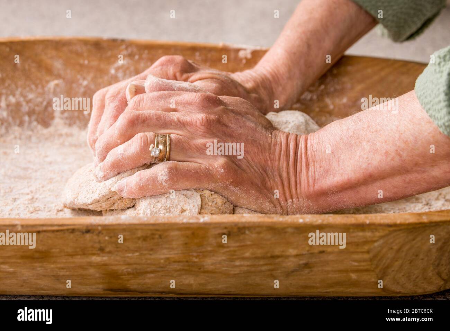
> How far from the point at (268, 256) is the gold ring located at (160, 148)?
116 mm
> How far from the camera would you say the bread dough located at (166, 202) is?
544 mm
> Where along the depth axis is the gold ring located at (160, 148), counting from the camera?
540 mm
> how far away is the point at (235, 162) from the camera in this shot
559 mm
> What's the length of the vector from the bread dough located at (166, 202) to the point at (52, 246)?
92 mm
